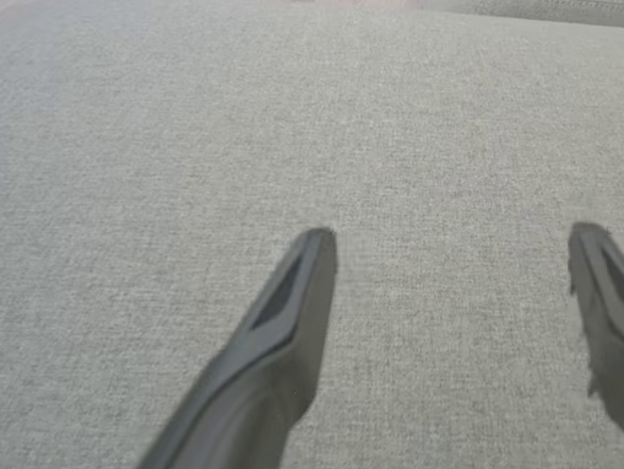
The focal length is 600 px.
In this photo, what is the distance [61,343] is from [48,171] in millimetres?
101

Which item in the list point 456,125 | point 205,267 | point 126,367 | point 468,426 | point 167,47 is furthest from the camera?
point 167,47

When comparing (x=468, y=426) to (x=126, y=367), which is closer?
(x=468, y=426)

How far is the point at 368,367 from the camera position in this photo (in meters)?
0.208

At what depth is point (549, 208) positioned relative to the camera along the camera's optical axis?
25.3 centimetres

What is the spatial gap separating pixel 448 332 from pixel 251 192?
0.109m

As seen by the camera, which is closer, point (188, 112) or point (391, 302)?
point (391, 302)

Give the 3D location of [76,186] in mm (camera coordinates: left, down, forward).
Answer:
(99, -22, 285)

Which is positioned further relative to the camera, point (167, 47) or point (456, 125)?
point (167, 47)

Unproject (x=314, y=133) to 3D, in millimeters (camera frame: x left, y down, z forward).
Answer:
(-2, -51, 306)

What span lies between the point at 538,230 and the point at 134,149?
0.625ft

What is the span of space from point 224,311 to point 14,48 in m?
0.278

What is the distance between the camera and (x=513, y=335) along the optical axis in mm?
209

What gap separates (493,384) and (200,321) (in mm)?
104

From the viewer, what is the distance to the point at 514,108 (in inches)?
12.42

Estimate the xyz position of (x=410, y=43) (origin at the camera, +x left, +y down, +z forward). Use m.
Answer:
(-0.065, -0.129, 0.393)

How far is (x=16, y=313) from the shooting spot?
236 mm

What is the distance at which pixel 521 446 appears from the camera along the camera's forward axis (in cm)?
18.4

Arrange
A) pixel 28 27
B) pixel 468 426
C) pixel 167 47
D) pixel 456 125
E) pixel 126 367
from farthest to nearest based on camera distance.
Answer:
pixel 28 27
pixel 167 47
pixel 456 125
pixel 126 367
pixel 468 426

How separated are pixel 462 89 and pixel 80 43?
0.242m

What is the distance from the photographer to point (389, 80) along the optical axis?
34.5 cm

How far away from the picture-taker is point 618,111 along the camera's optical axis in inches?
12.22

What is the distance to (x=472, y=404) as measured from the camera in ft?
0.638
